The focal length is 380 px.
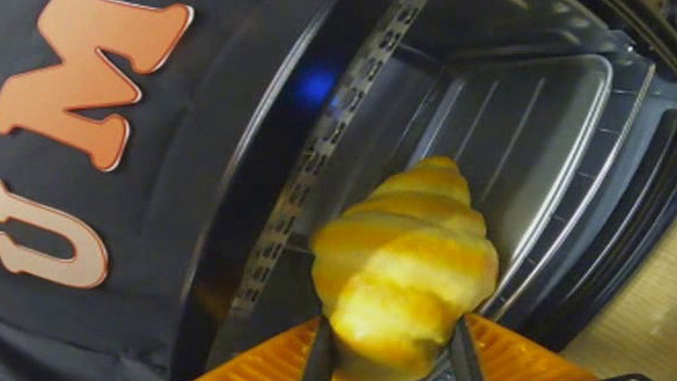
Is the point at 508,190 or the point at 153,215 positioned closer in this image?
the point at 508,190

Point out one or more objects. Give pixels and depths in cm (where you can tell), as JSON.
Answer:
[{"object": "black toaster oven", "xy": [289, 104]}, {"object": "golden croissant", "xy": [402, 279], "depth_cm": 11.8}, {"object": "metal tray", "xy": [532, 140], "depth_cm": 18.8}]

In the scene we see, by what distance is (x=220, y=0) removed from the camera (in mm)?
424

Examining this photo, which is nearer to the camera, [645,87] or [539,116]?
[645,87]

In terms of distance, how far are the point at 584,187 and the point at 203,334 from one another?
0.598 feet

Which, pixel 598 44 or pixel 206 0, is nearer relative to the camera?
pixel 598 44

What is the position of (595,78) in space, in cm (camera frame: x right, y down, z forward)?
(12.9, -6.7, 15.3)

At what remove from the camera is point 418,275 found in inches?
4.61

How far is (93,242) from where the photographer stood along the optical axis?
0.581 m

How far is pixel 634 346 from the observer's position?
13.7 centimetres

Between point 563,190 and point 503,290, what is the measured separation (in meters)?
0.067

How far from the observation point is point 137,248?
1.953ft

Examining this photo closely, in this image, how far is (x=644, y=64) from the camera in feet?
0.425

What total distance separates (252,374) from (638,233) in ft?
0.583

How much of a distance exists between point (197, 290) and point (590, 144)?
0.613ft

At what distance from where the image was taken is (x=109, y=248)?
23.11 inches

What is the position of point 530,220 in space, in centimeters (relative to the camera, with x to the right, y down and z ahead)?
(9.5, 1.8, 17.1)

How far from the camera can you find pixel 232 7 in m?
0.432
